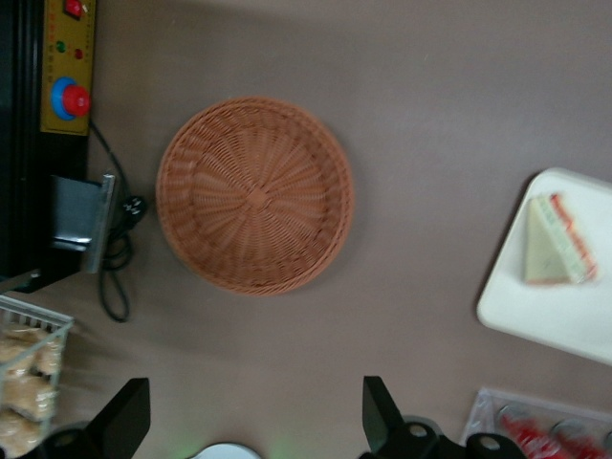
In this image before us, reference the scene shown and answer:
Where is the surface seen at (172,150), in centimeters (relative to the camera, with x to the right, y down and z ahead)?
(-20.5, -12.6, 55.6)

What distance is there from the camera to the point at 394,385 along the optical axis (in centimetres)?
64.9

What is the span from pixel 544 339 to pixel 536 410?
131 millimetres

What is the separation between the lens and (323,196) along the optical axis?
22.53 inches

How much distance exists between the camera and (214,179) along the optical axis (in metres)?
0.590

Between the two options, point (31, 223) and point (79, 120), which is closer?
point (31, 223)

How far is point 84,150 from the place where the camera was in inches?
23.63

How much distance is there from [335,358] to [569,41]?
60.5cm

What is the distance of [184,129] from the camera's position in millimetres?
550

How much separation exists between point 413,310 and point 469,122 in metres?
0.311

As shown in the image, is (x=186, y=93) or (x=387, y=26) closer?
(x=387, y=26)

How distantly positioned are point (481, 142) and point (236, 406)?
0.615 m

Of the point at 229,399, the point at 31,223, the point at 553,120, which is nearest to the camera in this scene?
the point at 31,223

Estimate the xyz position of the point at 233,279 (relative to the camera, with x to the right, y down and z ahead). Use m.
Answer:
(-0.118, 0.071, 0.587)

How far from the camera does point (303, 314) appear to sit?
63.6 cm

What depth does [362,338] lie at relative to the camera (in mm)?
637

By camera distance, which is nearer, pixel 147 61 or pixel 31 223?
pixel 31 223

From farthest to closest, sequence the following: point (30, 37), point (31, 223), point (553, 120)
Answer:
point (553, 120)
point (31, 223)
point (30, 37)

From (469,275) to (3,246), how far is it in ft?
2.249

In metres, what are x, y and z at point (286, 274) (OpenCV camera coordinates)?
(-0.035, 0.063, 0.582)

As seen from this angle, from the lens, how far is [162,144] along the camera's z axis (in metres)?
0.598

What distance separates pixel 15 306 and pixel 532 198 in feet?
2.936

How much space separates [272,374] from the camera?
0.661 meters
